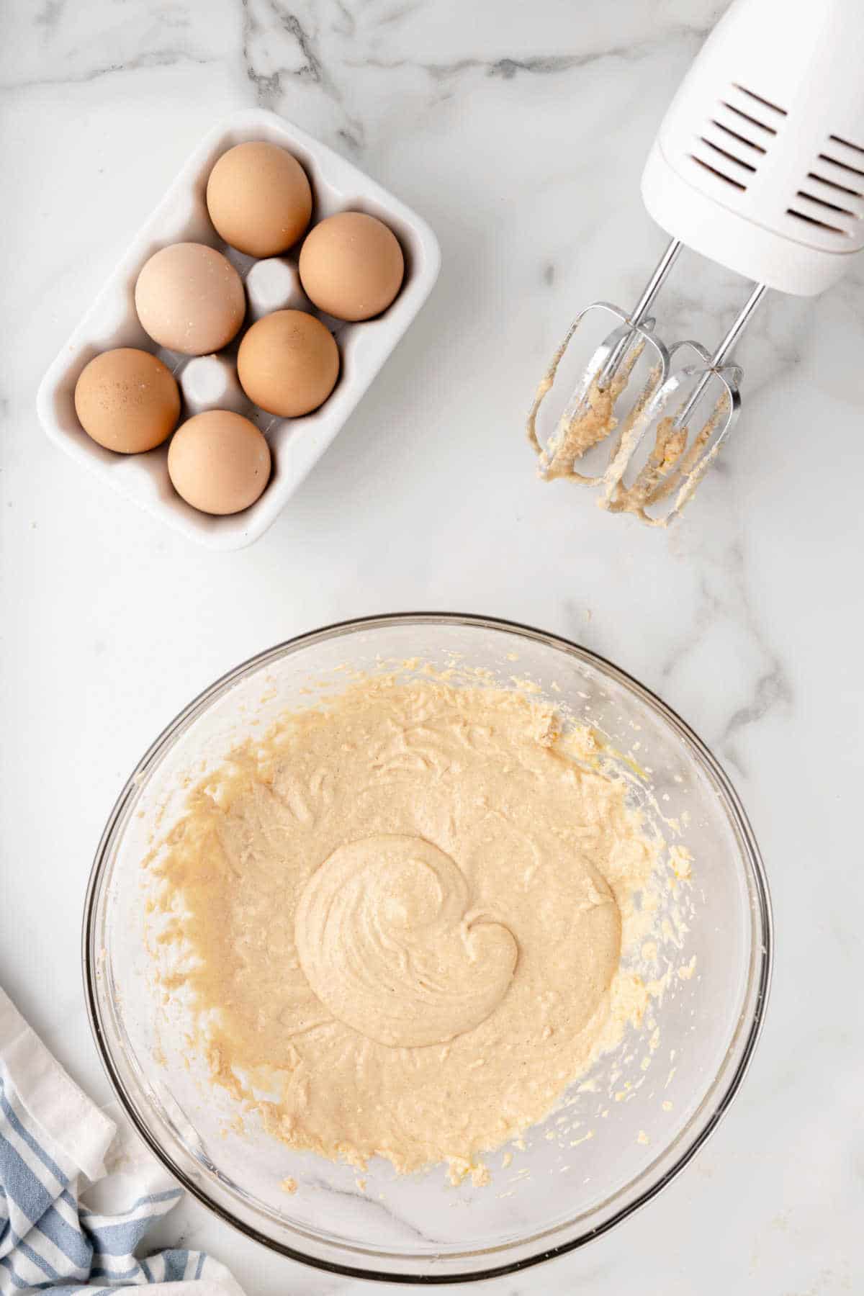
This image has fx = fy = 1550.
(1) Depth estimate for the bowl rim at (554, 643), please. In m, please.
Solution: 0.619 m
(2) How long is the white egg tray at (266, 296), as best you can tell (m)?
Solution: 0.157 m
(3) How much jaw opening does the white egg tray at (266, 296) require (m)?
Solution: 0.108 m
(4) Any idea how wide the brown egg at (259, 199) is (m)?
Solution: 0.044 m
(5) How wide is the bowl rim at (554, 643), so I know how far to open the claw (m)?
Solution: 0.272 m
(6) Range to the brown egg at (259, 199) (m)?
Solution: 0.596 m
